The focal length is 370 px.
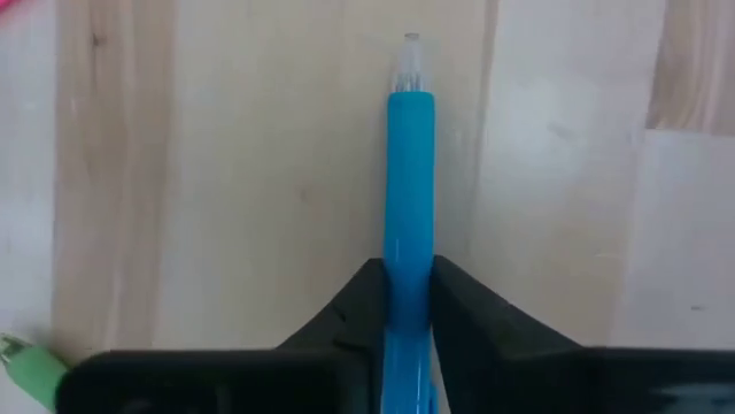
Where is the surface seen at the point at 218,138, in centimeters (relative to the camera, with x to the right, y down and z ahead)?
(-4.3, -2.1, 10.9)

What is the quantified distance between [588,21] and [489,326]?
0.085 meters

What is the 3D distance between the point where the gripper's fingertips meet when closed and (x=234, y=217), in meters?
0.053

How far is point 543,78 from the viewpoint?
10.0 centimetres

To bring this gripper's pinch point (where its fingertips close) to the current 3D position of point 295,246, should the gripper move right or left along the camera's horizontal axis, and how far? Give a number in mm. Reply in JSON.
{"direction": "left", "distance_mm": 32}

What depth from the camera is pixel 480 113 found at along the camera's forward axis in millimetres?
102

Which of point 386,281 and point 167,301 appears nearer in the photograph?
point 386,281

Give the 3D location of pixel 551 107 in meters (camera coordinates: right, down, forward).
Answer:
(0.050, -0.028, 0.101)

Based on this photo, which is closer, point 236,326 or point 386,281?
point 386,281

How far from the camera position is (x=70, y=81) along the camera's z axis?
0.363 feet

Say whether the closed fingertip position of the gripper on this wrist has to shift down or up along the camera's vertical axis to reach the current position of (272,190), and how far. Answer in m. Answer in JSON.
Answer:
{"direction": "up", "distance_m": 0.024}

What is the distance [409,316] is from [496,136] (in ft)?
0.177

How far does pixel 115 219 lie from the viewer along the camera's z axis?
114mm

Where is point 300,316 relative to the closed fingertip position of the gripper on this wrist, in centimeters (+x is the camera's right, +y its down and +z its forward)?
(-3.1, 1.3, 0.3)

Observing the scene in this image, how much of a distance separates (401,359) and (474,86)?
0.244ft

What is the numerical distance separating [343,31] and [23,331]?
0.454 feet

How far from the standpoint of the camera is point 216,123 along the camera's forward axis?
0.355 feet

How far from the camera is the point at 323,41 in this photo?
0.104m

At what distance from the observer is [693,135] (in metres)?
0.099

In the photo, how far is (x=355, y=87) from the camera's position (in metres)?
0.104

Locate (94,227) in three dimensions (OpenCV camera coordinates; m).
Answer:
(-0.084, 0.005, 0.114)

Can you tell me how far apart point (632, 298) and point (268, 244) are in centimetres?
10.5

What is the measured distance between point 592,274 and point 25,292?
0.568 ft

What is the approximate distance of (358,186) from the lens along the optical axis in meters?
0.107
